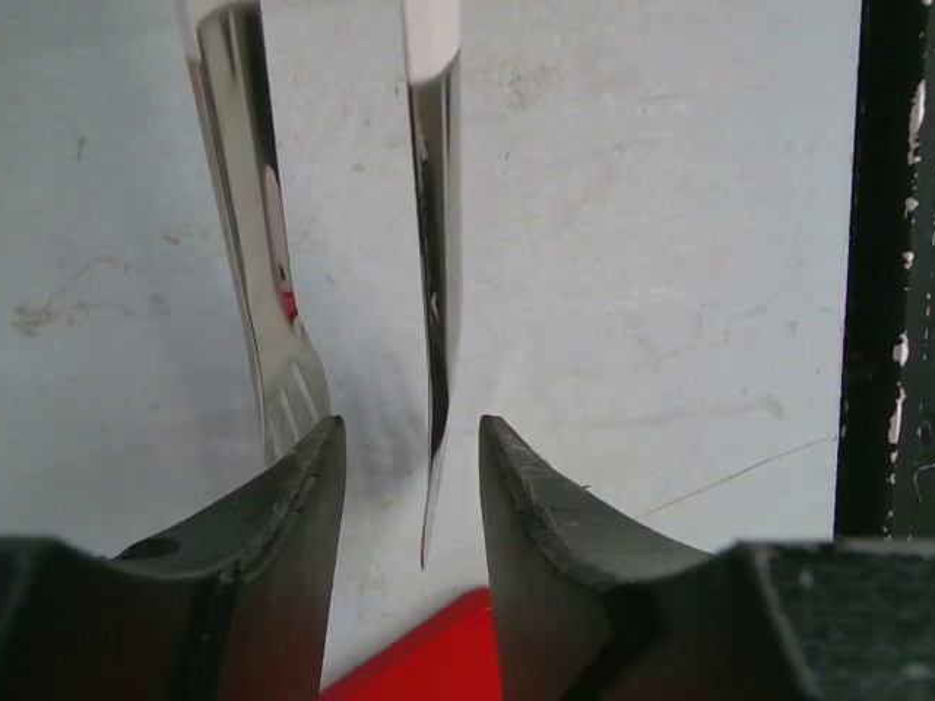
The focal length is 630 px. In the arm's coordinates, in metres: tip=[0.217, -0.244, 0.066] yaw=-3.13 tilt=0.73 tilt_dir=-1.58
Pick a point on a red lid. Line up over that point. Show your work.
Red lid: at (425, 657)
Spot straight below the gripper: (409, 377)
Error right in the picture ~ 0.005 m
Error up in the picture ~ -0.101 m
Picture right, in the arm's axes = (cos(yaw), sin(yaw)) = (cos(-3.13), sin(-3.13)) = (-1.000, -0.012)
Picture up, in the arm's axes = (-sin(yaw), cos(yaw)) = (0.012, -1.000)
Move = error right * picture right + error up * picture up = 0.005 * (-1.000, -0.012) + (-0.101) * (0.012, -1.000) = (-0.006, 0.101) m
New position = tip + move = (0.217, -0.244) + (-0.006, 0.101) = (0.211, -0.143) m
Distance to move = sqrt((-0.006)**2 + 0.101**2) = 0.101 m
Lined up before moving (within 0.02 m)? 0.101 >= 0.02, so no
